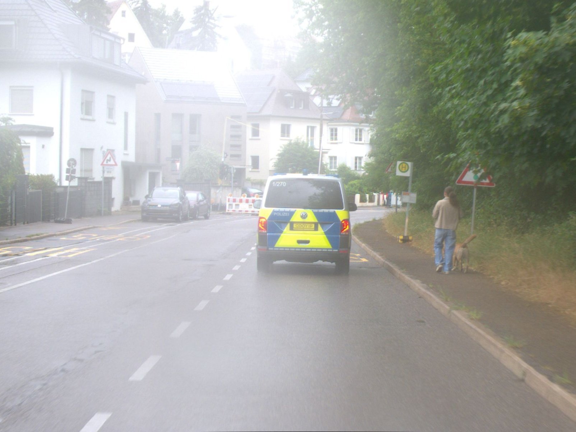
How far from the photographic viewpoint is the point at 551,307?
52.8ft

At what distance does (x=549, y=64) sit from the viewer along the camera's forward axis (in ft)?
41.1

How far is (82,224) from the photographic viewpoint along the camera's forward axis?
45.4 metres

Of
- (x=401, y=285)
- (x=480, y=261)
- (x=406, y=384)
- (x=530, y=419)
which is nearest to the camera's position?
(x=530, y=419)

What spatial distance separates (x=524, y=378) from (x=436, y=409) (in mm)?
1761

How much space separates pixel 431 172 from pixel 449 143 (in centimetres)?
544

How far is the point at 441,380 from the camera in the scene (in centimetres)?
1038

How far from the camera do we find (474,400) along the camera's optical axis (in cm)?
951

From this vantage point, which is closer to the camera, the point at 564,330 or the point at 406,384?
the point at 406,384

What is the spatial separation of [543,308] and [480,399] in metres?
6.72

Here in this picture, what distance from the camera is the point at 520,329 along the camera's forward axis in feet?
43.8

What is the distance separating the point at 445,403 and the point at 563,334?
3.98 meters

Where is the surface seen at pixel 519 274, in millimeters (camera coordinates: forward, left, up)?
(19474, -3661, -923)

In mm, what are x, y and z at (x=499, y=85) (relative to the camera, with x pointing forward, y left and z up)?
(16279, -2803, 1720)

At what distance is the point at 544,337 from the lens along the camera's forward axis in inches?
497

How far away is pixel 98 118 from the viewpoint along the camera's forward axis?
63014mm

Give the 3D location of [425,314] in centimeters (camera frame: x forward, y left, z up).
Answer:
(1633, -182, -130)

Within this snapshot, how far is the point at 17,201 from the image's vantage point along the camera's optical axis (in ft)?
143

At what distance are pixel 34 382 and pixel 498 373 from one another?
13.3 ft

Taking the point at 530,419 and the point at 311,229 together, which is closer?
the point at 530,419

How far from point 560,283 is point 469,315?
3.00m

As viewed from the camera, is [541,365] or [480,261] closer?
[541,365]

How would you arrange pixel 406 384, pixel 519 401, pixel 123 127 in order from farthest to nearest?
pixel 123 127, pixel 406 384, pixel 519 401
